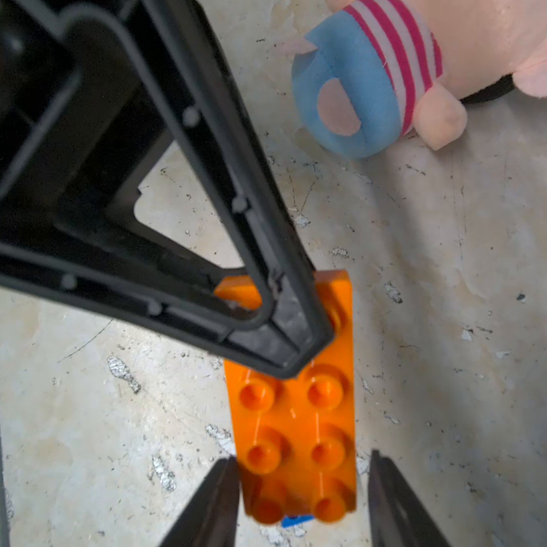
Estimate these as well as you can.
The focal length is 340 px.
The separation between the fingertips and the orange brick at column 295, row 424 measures 2.7 cm.
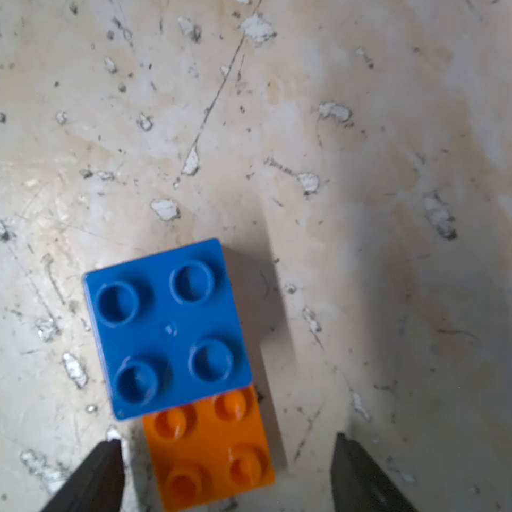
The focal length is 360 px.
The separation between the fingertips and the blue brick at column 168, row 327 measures 3.8 cm.
